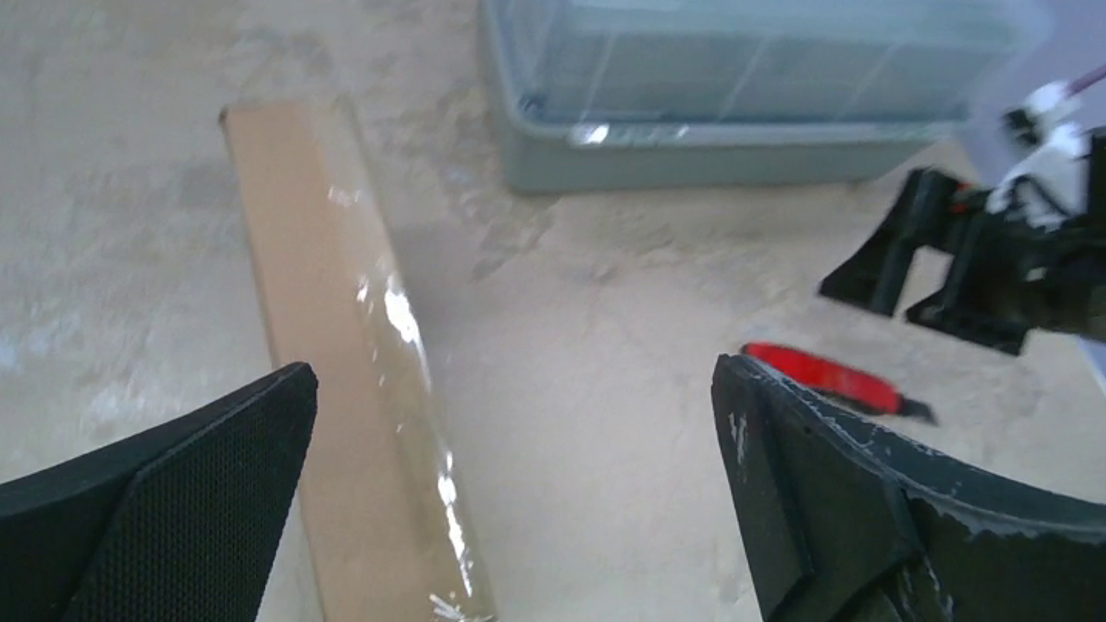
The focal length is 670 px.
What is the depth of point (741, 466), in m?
0.129
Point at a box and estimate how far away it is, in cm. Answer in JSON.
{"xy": [705, 0], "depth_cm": 41.5}
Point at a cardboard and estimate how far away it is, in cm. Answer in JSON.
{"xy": [397, 561], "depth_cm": 24.9}
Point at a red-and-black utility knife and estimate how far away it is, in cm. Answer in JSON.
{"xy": [850, 386], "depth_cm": 53.2}
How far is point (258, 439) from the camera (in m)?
0.112
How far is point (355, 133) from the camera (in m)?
0.334
